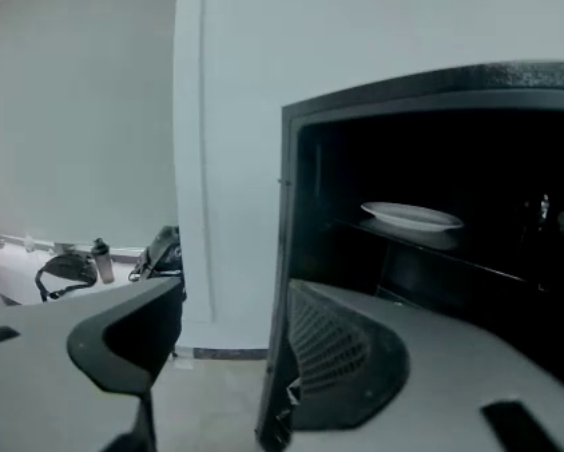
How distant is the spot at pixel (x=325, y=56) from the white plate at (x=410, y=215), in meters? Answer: My estimate is 0.593 m.
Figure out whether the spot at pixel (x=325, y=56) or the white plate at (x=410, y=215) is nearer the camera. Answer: The nearer one is the white plate at (x=410, y=215).
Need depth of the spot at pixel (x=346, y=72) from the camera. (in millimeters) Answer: The camera is 573 mm from the spot at pixel (x=346, y=72).
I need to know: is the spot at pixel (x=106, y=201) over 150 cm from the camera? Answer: no
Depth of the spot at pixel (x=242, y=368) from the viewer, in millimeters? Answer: Maybe 940 mm.
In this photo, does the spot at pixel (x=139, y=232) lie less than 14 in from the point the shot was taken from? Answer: no
